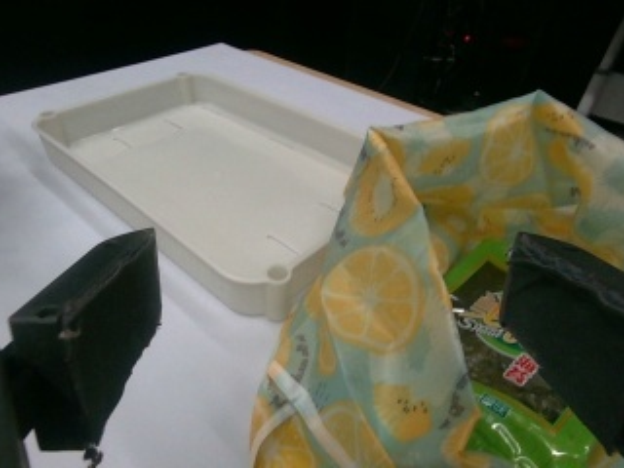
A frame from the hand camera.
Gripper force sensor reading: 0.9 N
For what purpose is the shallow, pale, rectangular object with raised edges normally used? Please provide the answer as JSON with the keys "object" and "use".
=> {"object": "tray", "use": "holding or carrying items"}
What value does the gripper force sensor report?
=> 0.9 N
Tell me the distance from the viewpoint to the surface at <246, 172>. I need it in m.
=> 0.402
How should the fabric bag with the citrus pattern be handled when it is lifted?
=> Grip the fabric gently and keep it upright.
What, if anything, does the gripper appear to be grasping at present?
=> Nothing; its jaws are open.
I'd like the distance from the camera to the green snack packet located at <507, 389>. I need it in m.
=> 0.214
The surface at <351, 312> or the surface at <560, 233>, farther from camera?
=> surface at <560, 233>
